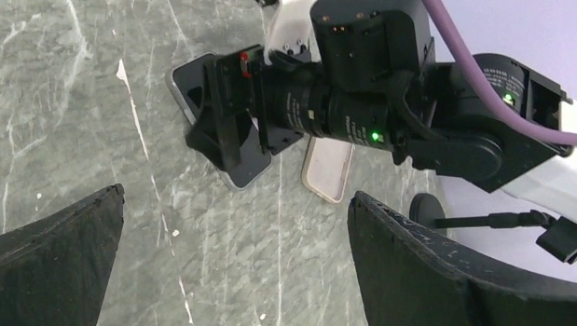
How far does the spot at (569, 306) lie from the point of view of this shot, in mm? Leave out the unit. 50
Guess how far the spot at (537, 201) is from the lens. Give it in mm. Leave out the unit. 285
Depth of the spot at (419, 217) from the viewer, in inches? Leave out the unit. 27.7
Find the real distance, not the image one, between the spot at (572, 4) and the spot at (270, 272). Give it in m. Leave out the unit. 0.621
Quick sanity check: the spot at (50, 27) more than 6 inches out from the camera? Yep.
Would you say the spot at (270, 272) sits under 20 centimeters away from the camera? Nope.
